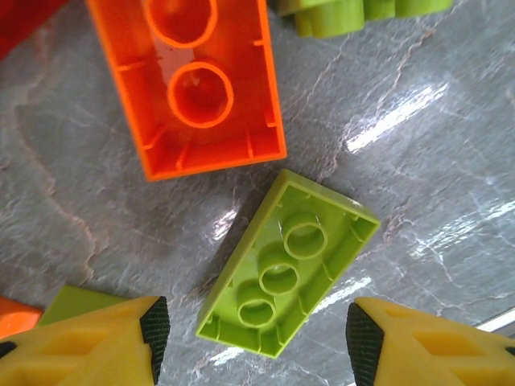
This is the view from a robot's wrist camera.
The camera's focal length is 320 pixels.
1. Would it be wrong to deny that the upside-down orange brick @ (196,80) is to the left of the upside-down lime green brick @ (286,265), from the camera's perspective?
Yes.
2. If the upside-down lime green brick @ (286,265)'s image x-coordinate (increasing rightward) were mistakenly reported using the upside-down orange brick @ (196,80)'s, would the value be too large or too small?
Too small.
